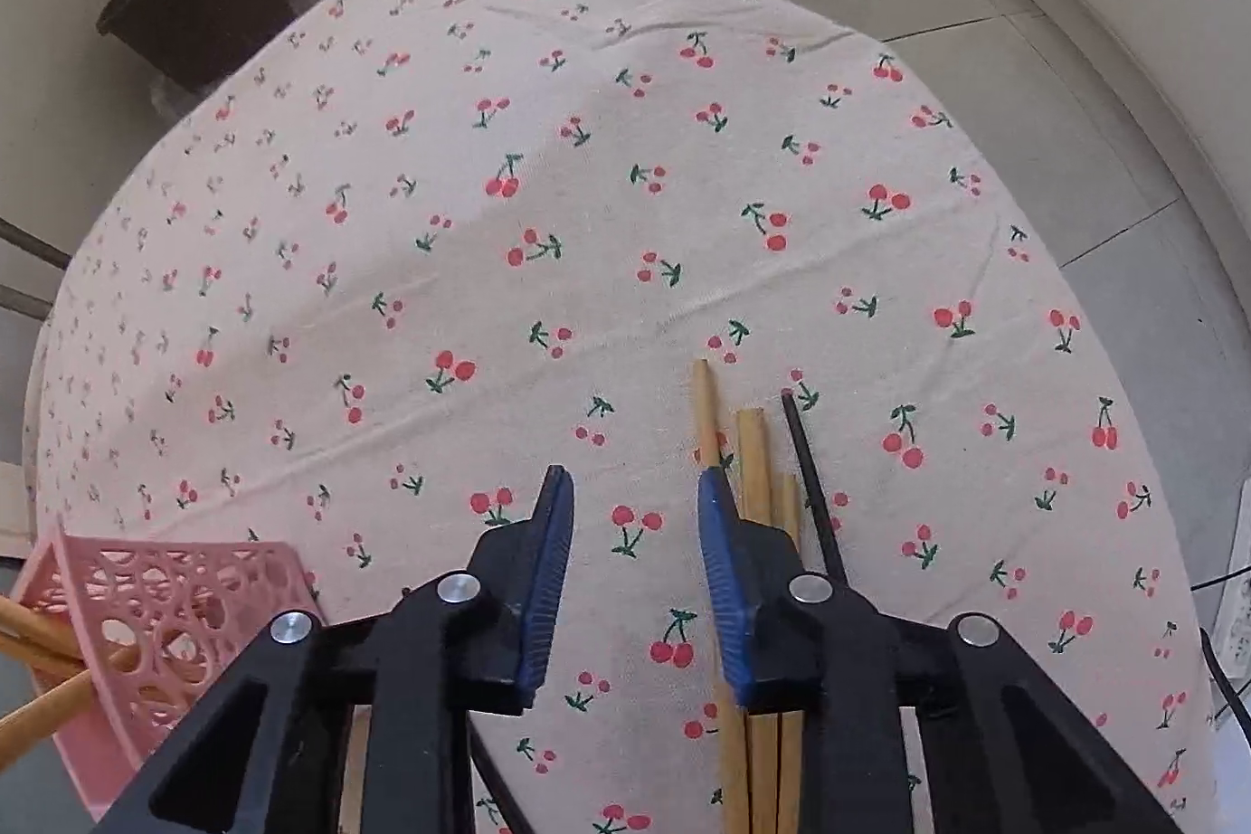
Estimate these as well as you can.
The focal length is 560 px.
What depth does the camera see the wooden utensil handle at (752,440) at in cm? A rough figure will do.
approx. 15 cm
